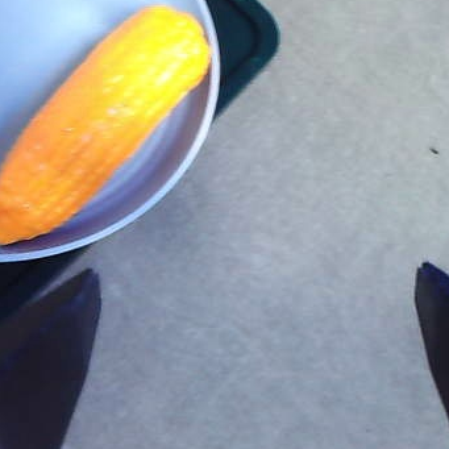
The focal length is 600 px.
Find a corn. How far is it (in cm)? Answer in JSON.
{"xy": [99, 140], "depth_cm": 26.7}
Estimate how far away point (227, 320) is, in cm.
30.0
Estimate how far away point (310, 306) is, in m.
0.313
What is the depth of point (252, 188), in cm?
32.8
